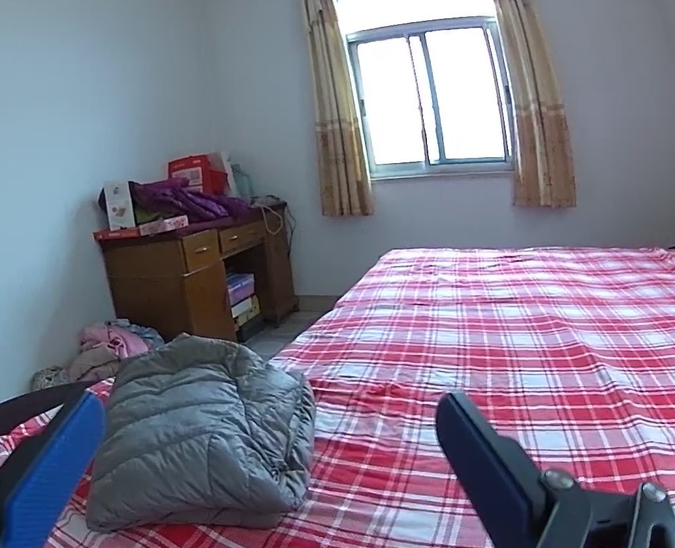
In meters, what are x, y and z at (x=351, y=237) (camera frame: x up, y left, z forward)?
(0.238, -0.095, 2.662)

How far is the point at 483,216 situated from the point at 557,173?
54.9 centimetres

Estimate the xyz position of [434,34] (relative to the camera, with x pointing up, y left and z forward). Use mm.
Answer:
(1517, -684, 2212)

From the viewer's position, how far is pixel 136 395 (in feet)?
1.504

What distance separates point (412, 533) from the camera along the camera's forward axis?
0.350 metres

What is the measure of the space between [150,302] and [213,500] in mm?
1768

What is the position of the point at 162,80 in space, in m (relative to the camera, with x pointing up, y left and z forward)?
(1.302, 1.107, 2.270)

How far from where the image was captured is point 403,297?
114.4 cm

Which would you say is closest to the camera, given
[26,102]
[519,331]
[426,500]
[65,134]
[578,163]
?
[426,500]

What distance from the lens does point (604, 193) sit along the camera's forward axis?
6.599ft

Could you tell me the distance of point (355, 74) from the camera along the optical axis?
2.425 m

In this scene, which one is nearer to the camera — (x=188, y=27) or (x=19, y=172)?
(x=19, y=172)

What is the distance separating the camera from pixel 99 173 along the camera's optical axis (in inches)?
73.71

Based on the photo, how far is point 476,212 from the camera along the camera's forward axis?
2357mm

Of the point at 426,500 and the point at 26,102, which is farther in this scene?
the point at 26,102

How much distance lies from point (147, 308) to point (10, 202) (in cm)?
89.5

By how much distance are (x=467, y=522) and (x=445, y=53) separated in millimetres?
2554

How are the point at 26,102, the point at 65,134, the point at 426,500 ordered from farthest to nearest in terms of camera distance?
1. the point at 65,134
2. the point at 26,102
3. the point at 426,500

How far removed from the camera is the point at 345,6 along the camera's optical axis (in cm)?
231.5

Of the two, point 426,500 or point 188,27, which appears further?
point 188,27

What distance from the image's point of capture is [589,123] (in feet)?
6.369

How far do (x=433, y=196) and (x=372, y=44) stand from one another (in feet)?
3.559

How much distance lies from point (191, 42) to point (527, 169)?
2455 mm
